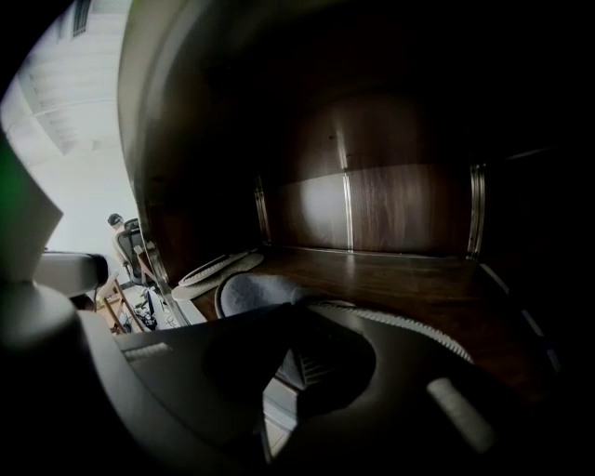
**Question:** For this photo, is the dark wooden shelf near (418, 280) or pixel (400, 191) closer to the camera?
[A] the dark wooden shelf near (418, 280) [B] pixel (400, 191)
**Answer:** A

